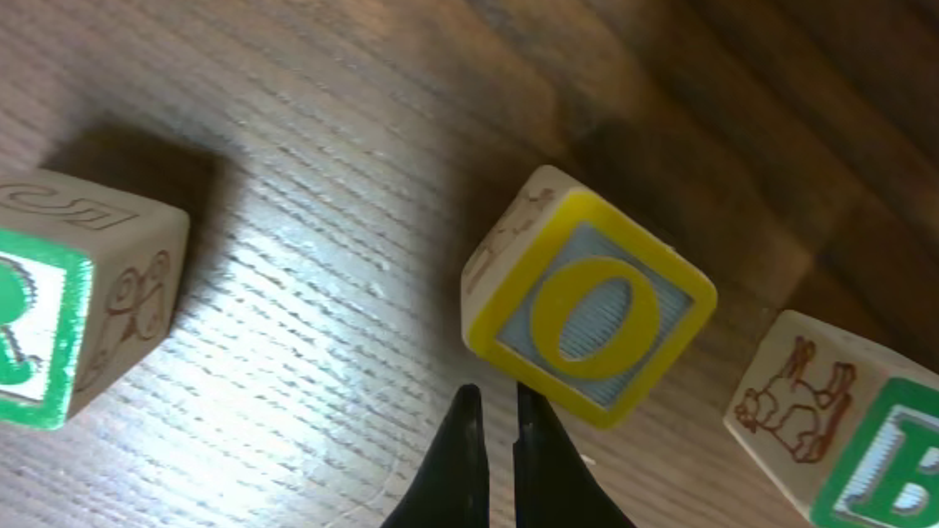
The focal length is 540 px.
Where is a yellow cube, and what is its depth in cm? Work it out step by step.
Pixel: (586, 303)
Edges: (523, 380), (635, 223)
Size in the image = sqrt((635 - 523)^2 + (380 - 223)^2) = 193 px
Physical size: about 3.0 cm
Distance = focal length * physical size / size in the image = 540 * 3.0 / 193 = 8.4 cm
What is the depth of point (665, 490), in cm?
12.5
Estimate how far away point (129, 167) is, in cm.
10.2
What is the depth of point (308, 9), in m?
0.10
